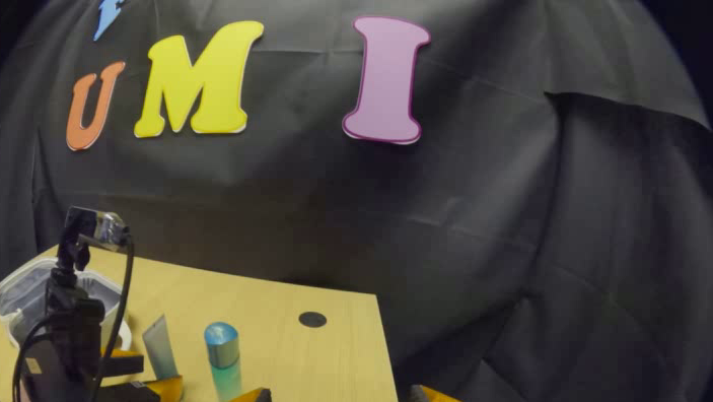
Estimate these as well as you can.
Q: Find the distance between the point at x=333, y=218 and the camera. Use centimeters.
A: I'd say 72.5 cm.
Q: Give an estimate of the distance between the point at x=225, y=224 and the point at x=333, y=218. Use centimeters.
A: Roughly 24.7 cm in a straight line.
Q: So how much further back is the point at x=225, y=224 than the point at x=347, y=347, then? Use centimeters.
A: That's about 18.6 cm.
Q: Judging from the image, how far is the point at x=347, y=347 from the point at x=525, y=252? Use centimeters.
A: approx 52.9 cm
